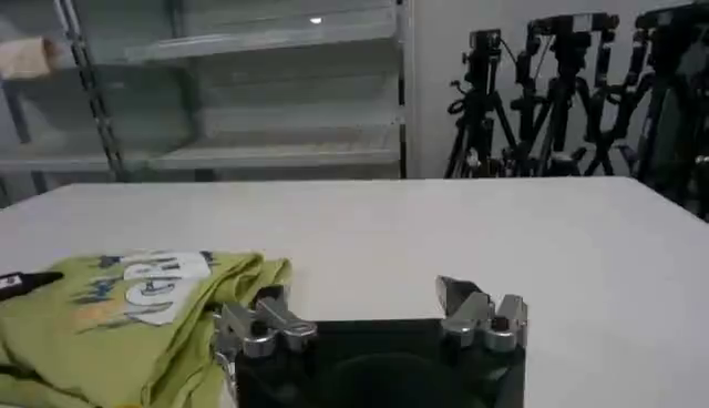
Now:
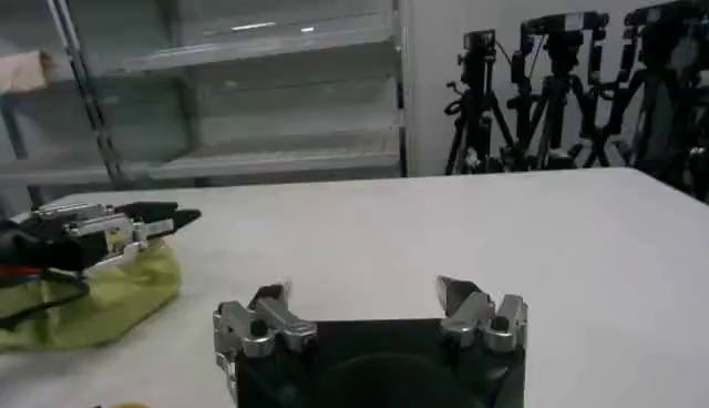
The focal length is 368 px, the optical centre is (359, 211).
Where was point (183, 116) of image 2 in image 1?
[185, 107]
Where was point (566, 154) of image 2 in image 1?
[569, 158]
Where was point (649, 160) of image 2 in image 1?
[654, 166]
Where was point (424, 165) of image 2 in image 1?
[425, 164]
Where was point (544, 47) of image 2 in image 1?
[551, 48]
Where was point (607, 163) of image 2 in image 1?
[610, 168]
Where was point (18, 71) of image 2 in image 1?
[20, 57]
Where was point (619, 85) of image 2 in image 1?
[627, 89]
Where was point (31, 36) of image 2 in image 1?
[33, 20]
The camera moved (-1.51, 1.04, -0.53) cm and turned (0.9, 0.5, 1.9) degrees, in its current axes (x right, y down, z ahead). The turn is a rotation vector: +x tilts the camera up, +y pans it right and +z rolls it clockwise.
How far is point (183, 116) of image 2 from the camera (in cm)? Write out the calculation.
Match in image 1: (185, 107)
Lens distortion: small
With the camera's turn undone = (185, 107) rotated by (-0.9, -0.5, -1.9) degrees = (179, 119)
Parallax in x = 179 − 183 = -4 px, too small to triangulate
Estimated depth ≈ 153.9 cm
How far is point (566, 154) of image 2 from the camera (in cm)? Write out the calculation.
Match in image 1: (569, 158)
Lens distortion: small
With the camera's turn undone = (569, 158) rotated by (-0.9, -0.5, -1.9) degrees = (563, 157)
Parallax in x = 563 − 566 = -3 px, too small to triangulate
Estimated depth ≈ 125.4 cm
